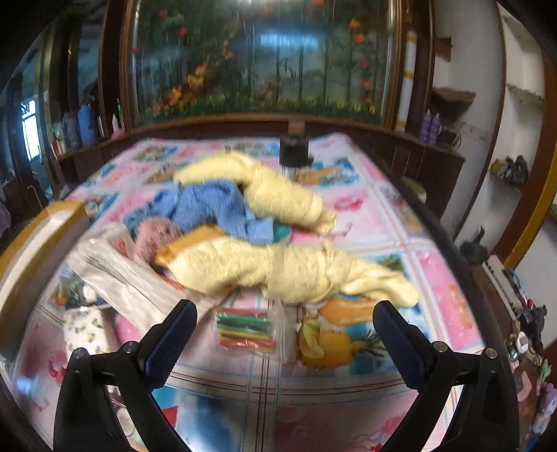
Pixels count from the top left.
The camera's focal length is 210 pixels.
Q: Estimate the distance that separates the blue towel near (216, 205) and the pink fluffy ball near (157, 233).
1. 0.036m
2. 0.067m
A: 2.
Q: The pink fluffy ball near (157, 233) and the spot at (345, 95): which of them is farther from the lens?
1. the spot at (345, 95)
2. the pink fluffy ball near (157, 233)
A: 1.
Q: Q: distance between the spot at (326, 229) and the spot at (279, 124)?
1. 1.682m
2. 1.117m
A: 2.
